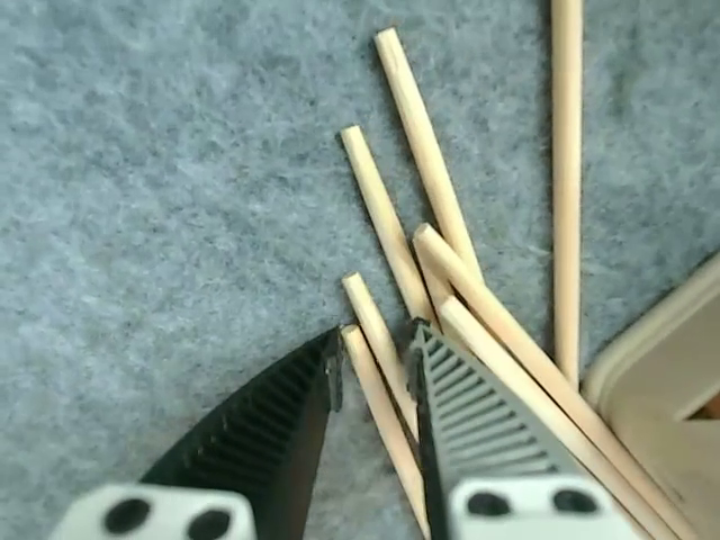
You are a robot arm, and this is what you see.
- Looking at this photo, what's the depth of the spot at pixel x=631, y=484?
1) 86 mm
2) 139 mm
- 2
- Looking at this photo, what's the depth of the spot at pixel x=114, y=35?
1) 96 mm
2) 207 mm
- 1
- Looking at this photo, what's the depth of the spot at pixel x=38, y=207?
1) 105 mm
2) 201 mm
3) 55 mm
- 1
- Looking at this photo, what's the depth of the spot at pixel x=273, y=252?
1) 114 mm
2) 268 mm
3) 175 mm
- 1
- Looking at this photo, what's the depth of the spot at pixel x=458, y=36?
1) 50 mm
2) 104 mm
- 2
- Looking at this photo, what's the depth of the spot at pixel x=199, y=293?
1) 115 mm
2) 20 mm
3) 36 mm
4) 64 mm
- 1
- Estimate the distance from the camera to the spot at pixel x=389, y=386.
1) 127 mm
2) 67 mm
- 1
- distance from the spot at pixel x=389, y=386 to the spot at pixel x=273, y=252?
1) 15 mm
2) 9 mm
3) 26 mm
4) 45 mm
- 4
